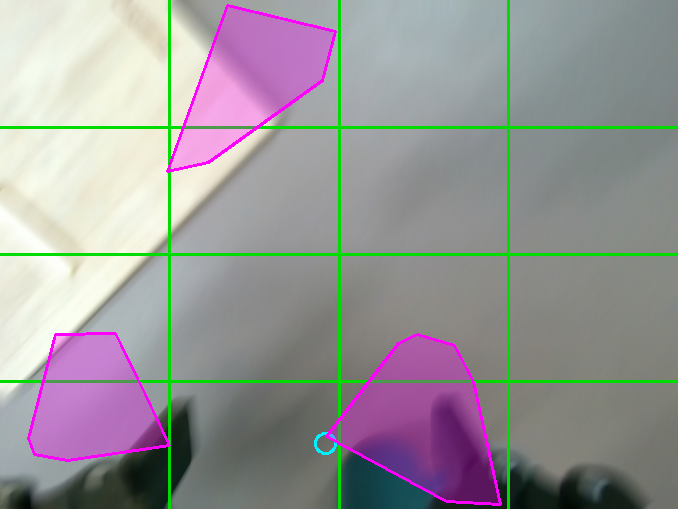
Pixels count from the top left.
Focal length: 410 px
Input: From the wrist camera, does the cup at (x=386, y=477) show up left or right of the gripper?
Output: Right.
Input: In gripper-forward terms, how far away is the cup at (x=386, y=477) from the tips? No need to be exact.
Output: Approx. 13 centimetres.
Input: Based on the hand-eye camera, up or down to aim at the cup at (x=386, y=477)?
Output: Down.
